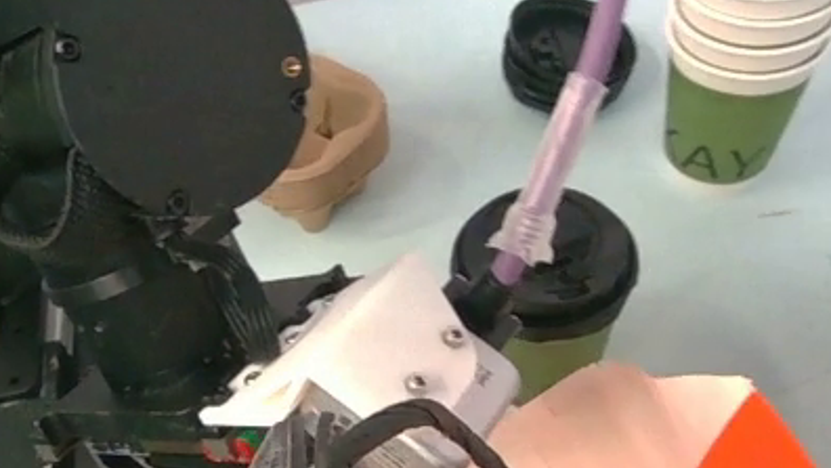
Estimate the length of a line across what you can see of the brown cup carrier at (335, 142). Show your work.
True size: about 10.8 cm
Opposite edges: (304, 228), (360, 75)
Size in the image = sqrt((360 - 304)^2 + (228 - 75)^2) = 163 px
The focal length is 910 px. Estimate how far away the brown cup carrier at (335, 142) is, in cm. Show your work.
Distance = focal length * true size / size in the image = 910 * 10.8 / 163 = 60.3 cm
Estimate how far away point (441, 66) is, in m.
0.698
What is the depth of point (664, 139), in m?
0.618
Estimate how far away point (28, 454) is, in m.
0.559
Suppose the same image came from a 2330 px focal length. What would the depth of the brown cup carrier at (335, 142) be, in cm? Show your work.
Distance = focal length * true size / size in the image = 2330 * 10.8 / 163 = 154.4 cm
